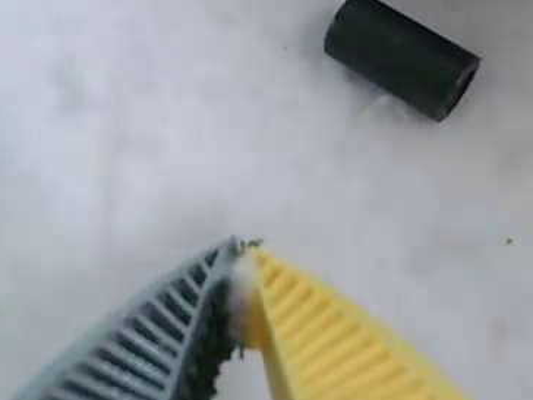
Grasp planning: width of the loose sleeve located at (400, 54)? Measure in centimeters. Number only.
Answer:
1.9
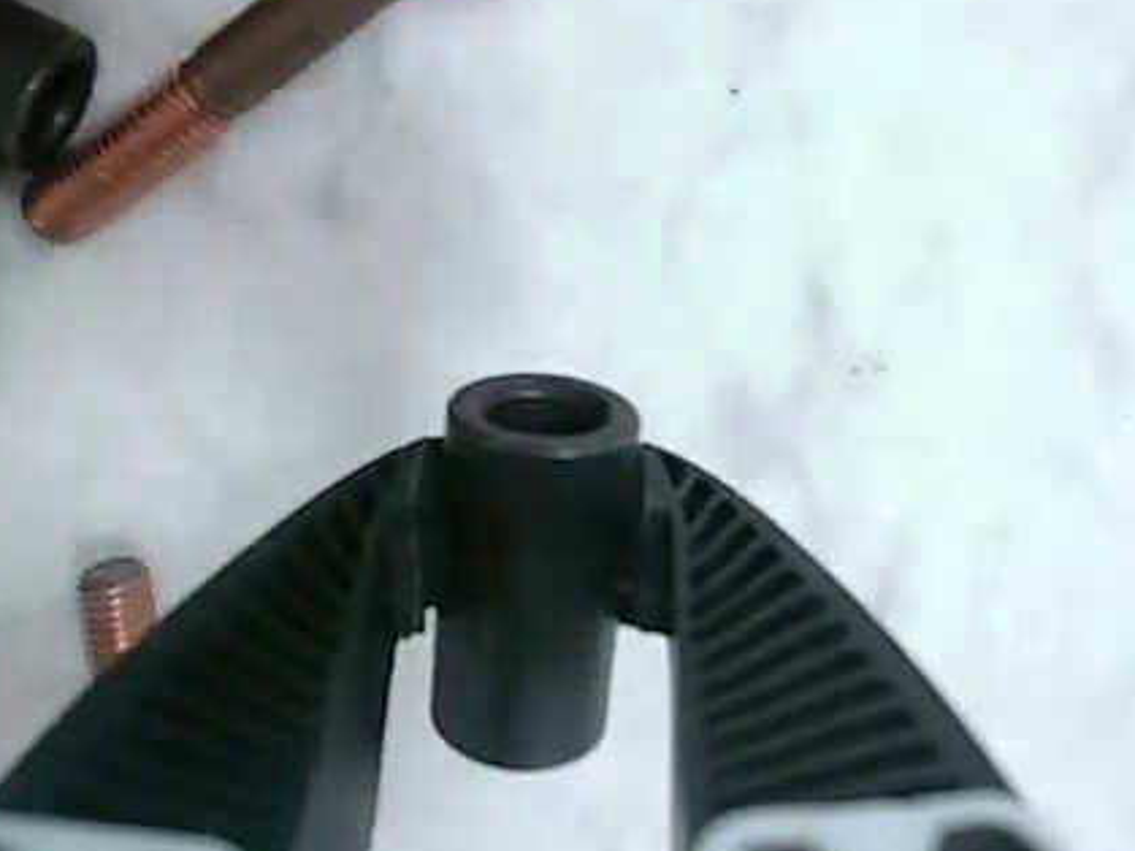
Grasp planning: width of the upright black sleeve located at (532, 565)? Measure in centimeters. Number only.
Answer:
1.9
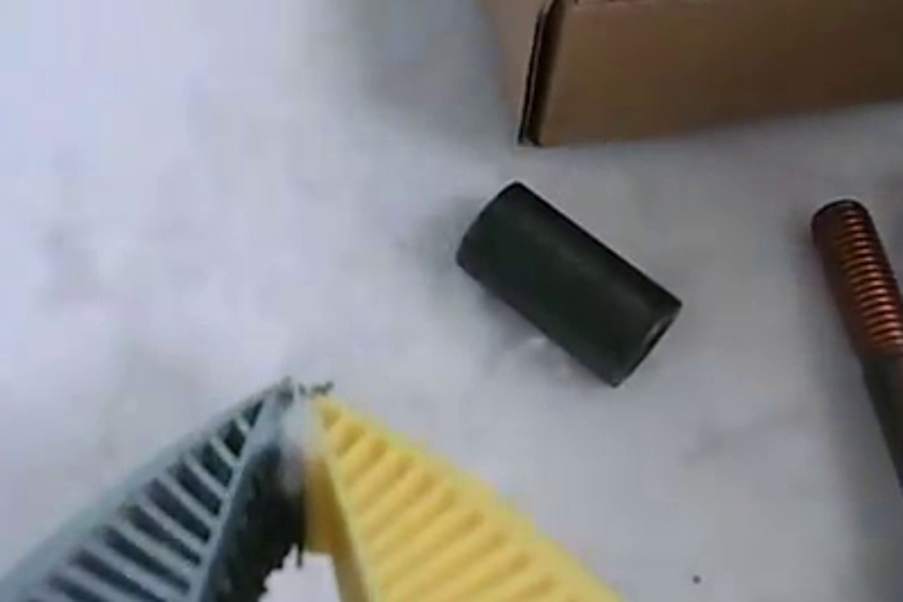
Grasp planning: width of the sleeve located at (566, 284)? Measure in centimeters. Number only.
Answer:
1.8
